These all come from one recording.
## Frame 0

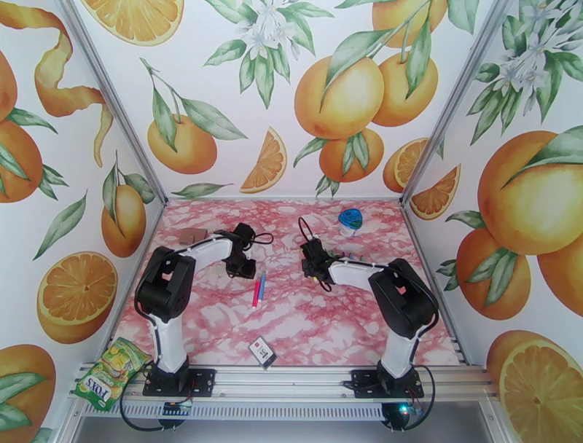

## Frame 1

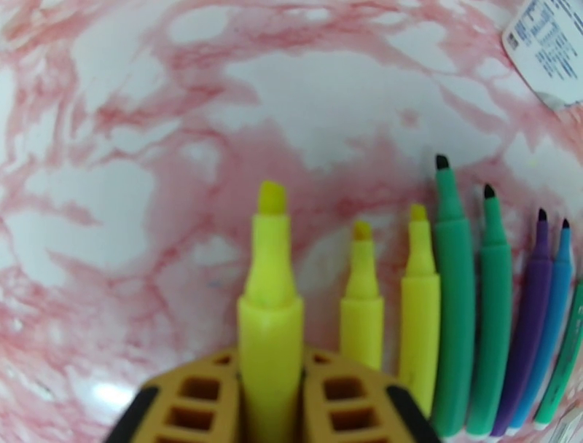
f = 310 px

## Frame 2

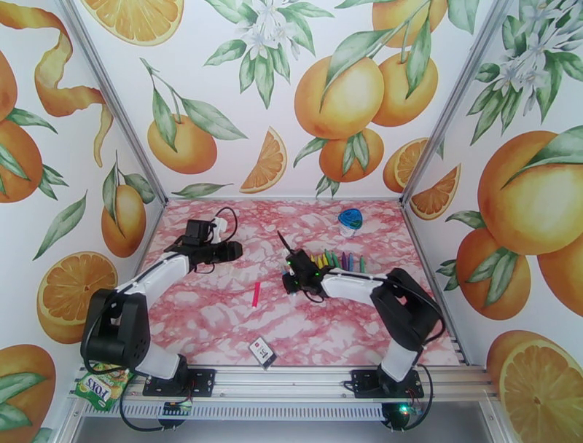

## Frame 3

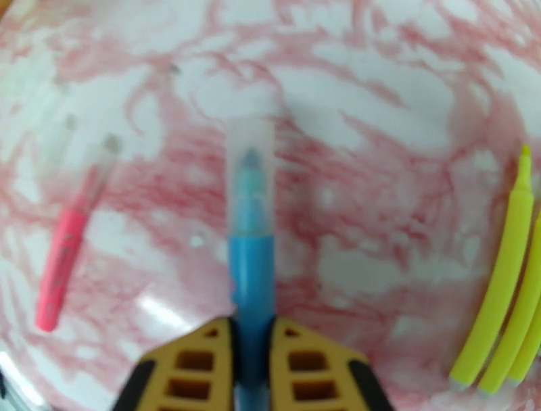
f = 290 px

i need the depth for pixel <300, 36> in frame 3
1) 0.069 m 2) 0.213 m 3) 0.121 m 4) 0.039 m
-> 3) 0.121 m
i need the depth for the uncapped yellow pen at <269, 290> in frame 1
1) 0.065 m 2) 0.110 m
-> 1) 0.065 m
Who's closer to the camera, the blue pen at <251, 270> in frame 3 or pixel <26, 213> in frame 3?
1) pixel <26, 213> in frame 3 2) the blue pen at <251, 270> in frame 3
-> 2) the blue pen at <251, 270> in frame 3
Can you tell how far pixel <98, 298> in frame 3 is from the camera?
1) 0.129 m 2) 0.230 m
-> 1) 0.129 m
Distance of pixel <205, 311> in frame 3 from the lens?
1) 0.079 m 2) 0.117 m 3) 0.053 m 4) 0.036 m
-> 2) 0.117 m
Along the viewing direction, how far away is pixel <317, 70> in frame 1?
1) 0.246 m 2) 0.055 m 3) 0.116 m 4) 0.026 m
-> 3) 0.116 m
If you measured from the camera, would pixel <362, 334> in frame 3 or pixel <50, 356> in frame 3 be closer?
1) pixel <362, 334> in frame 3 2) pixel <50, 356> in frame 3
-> 1) pixel <362, 334> in frame 3
